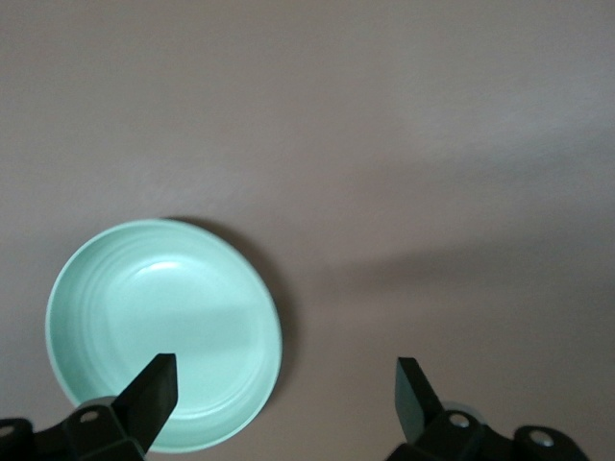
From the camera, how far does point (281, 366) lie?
1.072 feet

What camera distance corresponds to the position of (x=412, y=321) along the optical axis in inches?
12.37

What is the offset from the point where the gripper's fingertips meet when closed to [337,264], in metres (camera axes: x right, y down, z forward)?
(0.033, -0.037, 0.148)

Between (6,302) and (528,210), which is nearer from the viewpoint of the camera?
(528,210)

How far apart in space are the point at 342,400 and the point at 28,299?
29.8cm

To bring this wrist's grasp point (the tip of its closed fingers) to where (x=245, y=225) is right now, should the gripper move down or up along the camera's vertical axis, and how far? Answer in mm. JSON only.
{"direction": "up", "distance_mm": 70}

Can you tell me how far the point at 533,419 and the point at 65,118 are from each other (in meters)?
0.476

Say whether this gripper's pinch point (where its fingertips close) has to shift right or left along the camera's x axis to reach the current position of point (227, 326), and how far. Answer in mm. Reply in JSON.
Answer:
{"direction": "left", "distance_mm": 61}

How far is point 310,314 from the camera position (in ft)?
1.047

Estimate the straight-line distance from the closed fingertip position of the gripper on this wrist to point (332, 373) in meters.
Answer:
0.173

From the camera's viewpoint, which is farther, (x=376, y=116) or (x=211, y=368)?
(x=211, y=368)

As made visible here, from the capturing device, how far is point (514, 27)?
0.926ft

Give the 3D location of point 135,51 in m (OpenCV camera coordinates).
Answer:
(-0.143, -0.150, 0.302)

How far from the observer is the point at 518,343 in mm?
311

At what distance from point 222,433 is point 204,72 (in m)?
0.303

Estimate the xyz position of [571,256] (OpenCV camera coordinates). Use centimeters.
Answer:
(21.2, 1.8, 30.1)

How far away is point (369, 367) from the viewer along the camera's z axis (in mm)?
322

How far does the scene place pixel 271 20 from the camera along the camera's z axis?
0.961 feet

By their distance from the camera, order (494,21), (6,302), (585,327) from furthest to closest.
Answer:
(6,302) > (585,327) > (494,21)

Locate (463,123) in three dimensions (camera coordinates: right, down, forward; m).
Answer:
(0.121, -0.088, 0.293)

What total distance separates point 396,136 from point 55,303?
0.321 m

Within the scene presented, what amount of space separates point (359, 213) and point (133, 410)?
0.741 ft

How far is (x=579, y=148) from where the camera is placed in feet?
0.953

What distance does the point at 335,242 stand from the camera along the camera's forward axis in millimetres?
311

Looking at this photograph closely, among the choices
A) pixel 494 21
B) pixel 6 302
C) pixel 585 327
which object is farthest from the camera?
pixel 6 302

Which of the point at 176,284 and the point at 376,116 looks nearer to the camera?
the point at 376,116

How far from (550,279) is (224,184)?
11.03 inches
